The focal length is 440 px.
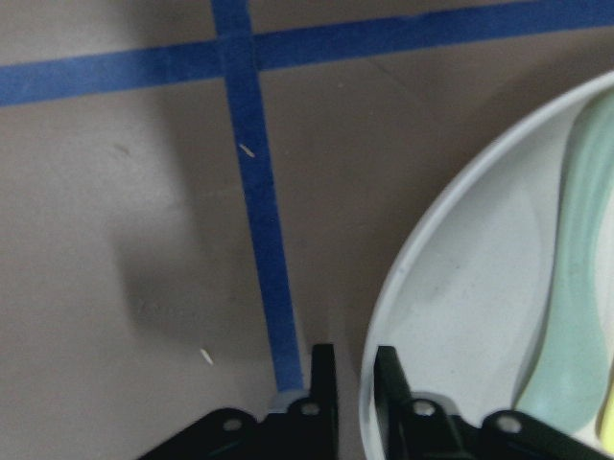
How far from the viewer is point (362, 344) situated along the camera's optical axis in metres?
0.180

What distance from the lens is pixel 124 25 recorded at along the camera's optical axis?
0.126 metres

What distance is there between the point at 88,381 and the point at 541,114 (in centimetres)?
17.8

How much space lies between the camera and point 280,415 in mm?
114

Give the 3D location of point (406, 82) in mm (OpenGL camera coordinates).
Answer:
(32, 49, -149)

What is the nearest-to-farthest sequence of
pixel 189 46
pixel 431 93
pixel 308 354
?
pixel 189 46
pixel 431 93
pixel 308 354

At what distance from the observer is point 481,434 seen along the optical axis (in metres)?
0.109

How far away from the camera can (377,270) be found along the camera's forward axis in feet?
0.559

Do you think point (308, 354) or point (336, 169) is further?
point (308, 354)

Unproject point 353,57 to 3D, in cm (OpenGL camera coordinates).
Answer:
(1.4, 5.5, -14.3)

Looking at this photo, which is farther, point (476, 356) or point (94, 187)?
point (476, 356)

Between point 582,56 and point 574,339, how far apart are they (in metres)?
0.105

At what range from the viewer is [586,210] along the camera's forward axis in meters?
0.150

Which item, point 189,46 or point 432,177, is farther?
point 432,177

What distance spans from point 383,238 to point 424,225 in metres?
0.023

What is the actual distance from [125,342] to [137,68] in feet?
0.306

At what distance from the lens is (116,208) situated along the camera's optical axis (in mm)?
142

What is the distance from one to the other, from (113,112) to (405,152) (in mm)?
96

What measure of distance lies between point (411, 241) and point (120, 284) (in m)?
0.099

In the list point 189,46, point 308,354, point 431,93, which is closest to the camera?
point 189,46

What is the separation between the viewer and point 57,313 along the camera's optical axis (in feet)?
0.489

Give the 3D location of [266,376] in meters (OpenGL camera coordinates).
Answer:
(-0.018, -0.059, -0.176)

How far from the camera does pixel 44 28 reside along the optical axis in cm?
12.2
